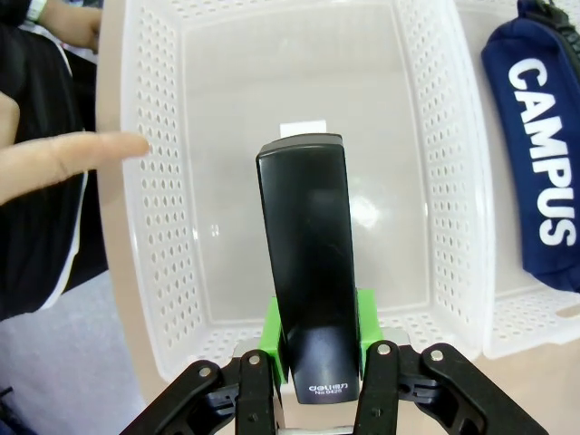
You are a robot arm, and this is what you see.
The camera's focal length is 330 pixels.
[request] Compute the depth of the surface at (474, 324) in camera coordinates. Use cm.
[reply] 17.9 cm
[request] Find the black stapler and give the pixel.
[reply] (307, 273)
